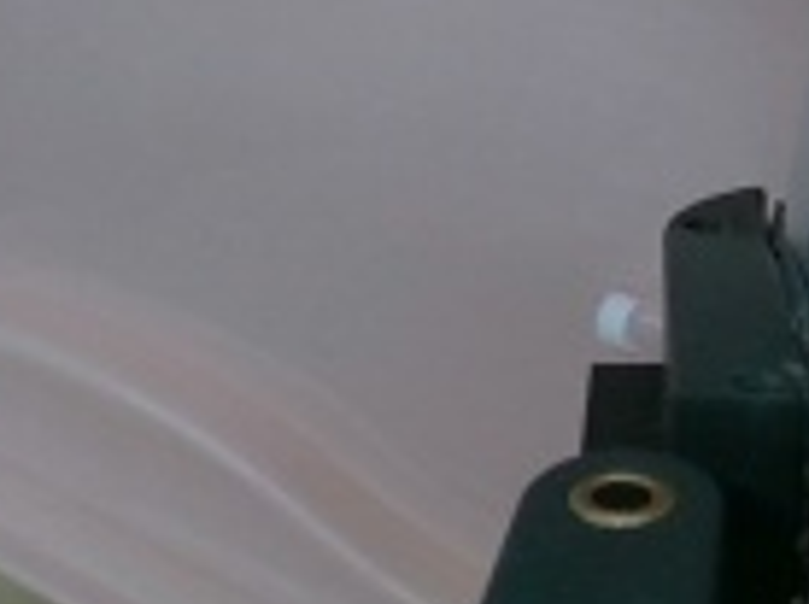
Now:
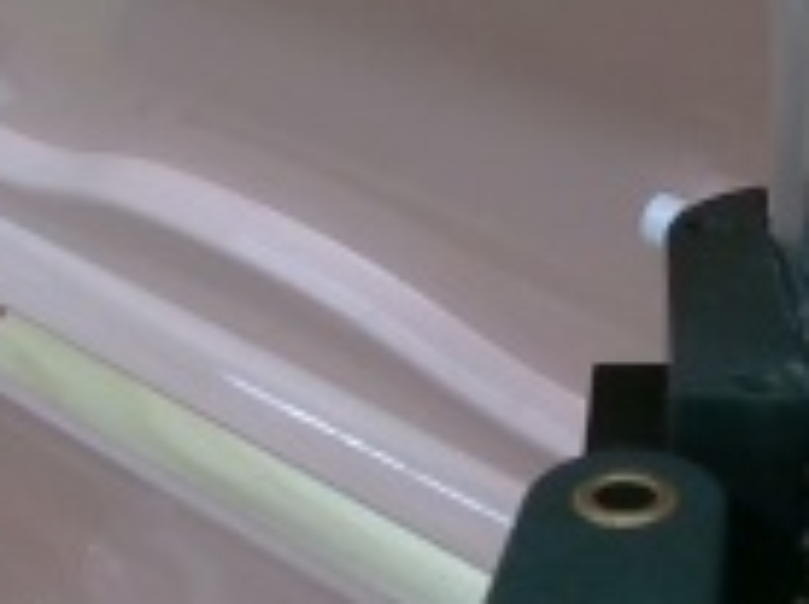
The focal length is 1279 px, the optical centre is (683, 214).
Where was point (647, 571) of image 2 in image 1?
on the gripper
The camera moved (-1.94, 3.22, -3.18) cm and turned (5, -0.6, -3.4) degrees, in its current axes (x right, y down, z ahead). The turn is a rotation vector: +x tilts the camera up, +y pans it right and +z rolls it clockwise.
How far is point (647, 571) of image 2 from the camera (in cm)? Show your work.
In image 1: it moves with the camera, so can't triangulate
Depth by eye ≈ 6.3 cm
